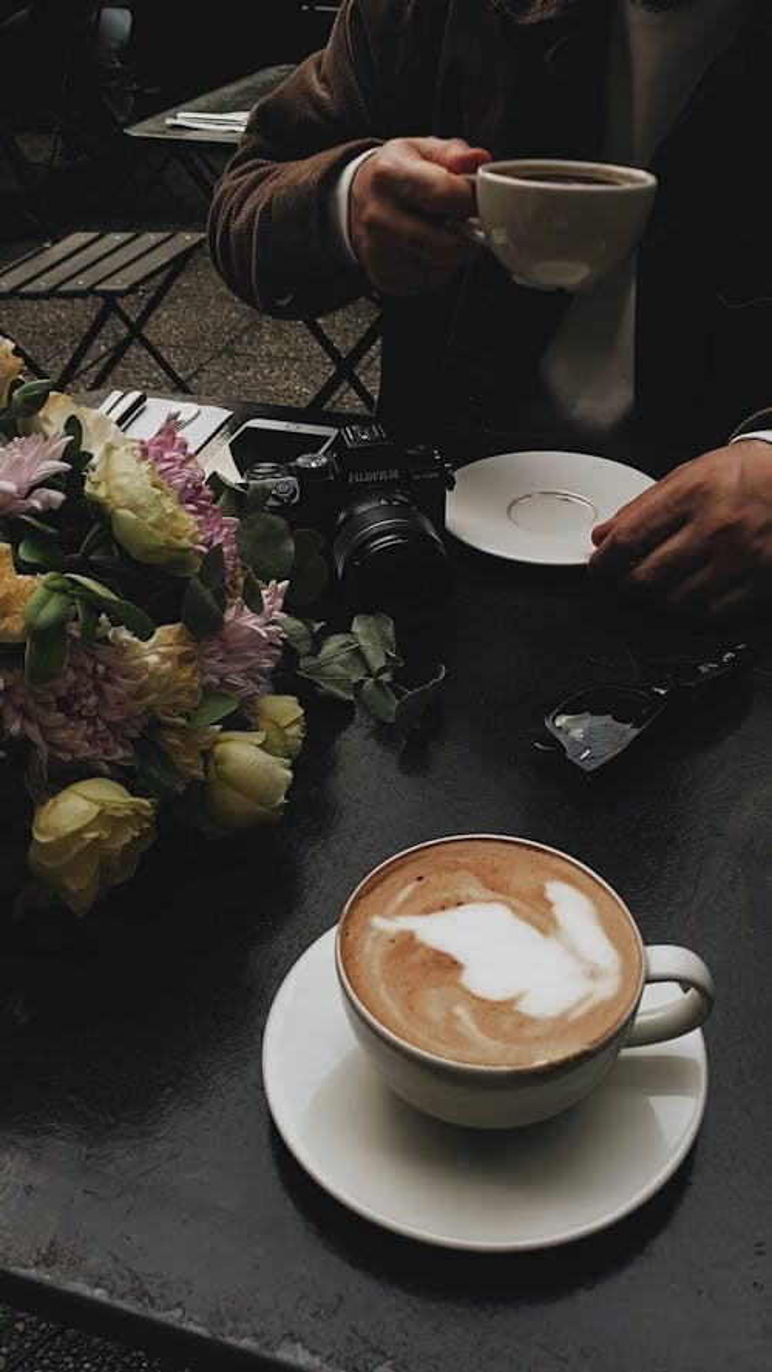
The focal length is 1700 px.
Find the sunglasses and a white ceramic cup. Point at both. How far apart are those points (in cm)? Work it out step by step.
Sunglasses: pixel (633, 706), depth ≈ 79.5 cm
White ceramic cup: pixel (527, 1082), depth ≈ 54.6 cm
Gap in the image plane ≈ 13.7 cm
Depth gap = 79.5 - 54.6 = 24.9 cm
Distance = √(gap in the image plane² + depth gap²) = √(13.7² + 24.9²) = 28.4 cm
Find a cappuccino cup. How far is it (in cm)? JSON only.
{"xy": [502, 979], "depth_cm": 58.3}
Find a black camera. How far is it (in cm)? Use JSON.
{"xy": [365, 508], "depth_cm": 87.8}
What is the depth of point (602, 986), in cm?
57.6
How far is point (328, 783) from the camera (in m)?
0.765
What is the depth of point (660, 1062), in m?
0.601
